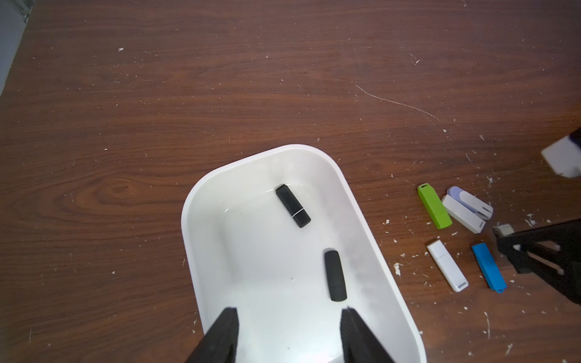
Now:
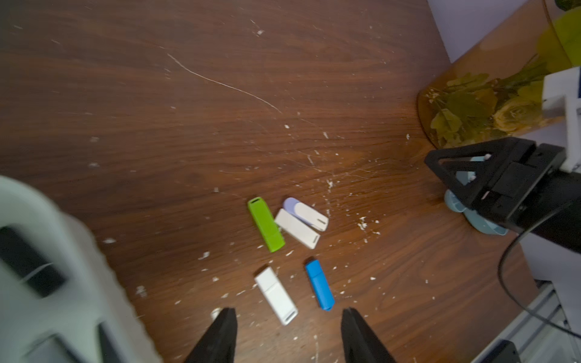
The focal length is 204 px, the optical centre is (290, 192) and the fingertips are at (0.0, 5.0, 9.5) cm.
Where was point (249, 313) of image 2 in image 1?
[423, 274]
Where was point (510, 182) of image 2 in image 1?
out of view
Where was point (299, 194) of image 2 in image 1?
[460, 185]
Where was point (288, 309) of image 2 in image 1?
[459, 279]
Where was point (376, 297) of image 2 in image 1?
[554, 297]
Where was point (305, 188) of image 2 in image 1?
[466, 181]
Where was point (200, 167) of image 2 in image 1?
[380, 159]
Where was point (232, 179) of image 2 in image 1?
[403, 169]
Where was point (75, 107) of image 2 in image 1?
[308, 121]
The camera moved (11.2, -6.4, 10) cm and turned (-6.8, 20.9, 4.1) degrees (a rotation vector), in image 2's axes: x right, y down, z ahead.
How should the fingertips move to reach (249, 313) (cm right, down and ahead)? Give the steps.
In image 1: (423, 274)
Lens distortion: small
Corrected for the turn = (423, 274) rotated by (6.8, -20.9, -4.1) degrees = (335, 232)
Parallax in x = 335 - 249 = 86 px
Pixels from centre = 335 - 290 = 45 px
Depth = (focal length * move right - pixels from centre * move ahead) / parallax = (204 * 11.2 - 45 * 10) / 86 = (2284.8 - 450) / 86 = 1834.8 / 86 = 21.3 cm
Right of the camera ~ -4.2 cm
Down from the camera ~ 11.8 cm
Offset = (right, down, depth) - fingertips = (-4.2, 11.8, 21.3) - (0.0, 5.0, 9.5) = (-4.2, 6.8, 11.8) cm
Between the fingers? no
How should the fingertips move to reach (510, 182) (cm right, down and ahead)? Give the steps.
In image 1: out of view, so can't triangulate
Estimated depth ~ 17.8 cm
Right of the camera = (x - centre x) * depth / focal length = (510 - 290) * 17.8 / 204 = 19.2 cm
Down from the camera = (y - centre y) * depth / focal length = (182 - 192) * 17.8 / 204 = -0.9 cm
Offset = (right, down, depth) - fingertips = (19.2, -0.9, 17.8) - (0.0, 5.0, 9.5) = (19.2, -5.9, 8.3) cm
Between the fingers? no
